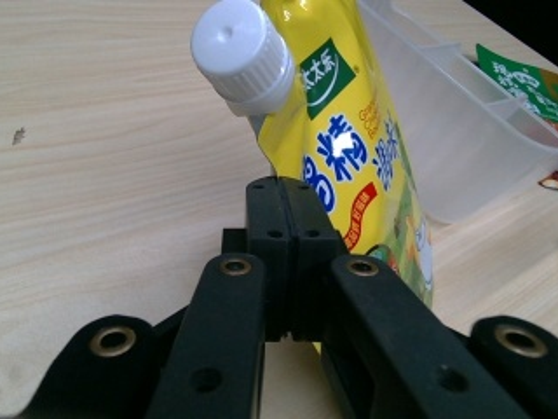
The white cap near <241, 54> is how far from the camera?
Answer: 98mm
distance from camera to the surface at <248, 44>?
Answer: 98mm
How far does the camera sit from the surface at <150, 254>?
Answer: 208mm
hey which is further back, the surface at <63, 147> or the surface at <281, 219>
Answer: The surface at <63, 147>
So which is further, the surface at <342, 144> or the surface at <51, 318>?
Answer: The surface at <51, 318>
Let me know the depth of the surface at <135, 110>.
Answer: 271mm
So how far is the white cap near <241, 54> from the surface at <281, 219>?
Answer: 44mm
